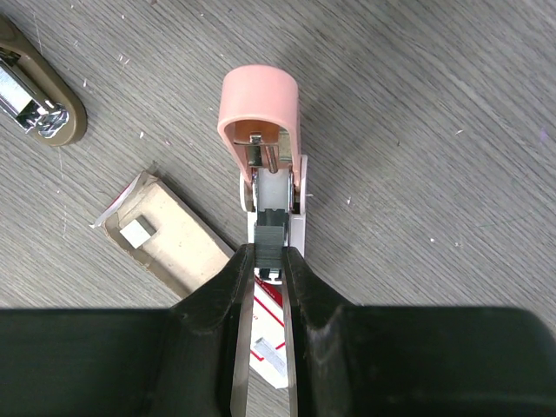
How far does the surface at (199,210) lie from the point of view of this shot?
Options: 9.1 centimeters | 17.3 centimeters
17.3 centimeters
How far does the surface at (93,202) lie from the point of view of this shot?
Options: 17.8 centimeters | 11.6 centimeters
17.8 centimeters
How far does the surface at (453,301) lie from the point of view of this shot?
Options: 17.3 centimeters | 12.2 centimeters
17.3 centimeters
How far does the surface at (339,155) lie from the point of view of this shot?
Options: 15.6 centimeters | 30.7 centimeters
15.6 centimeters
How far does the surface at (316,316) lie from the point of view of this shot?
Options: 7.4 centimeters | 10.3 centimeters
7.4 centimeters
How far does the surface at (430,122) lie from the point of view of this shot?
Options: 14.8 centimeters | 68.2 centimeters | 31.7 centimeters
14.8 centimeters
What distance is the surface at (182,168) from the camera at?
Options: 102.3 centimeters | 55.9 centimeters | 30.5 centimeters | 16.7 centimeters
16.7 centimeters
